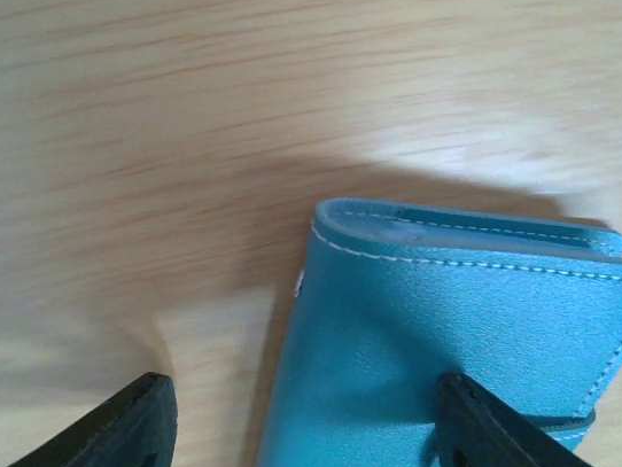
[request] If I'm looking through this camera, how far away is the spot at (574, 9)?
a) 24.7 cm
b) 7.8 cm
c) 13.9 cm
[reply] b)
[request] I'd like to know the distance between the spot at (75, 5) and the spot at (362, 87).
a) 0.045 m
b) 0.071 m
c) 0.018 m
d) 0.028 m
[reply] a)
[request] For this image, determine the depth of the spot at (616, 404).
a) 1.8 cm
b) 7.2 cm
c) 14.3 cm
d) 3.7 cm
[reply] c)
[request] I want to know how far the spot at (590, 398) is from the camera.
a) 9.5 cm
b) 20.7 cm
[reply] a)
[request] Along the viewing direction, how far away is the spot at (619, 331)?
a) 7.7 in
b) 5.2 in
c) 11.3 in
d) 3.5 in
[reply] d)
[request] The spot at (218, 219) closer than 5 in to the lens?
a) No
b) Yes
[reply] b)
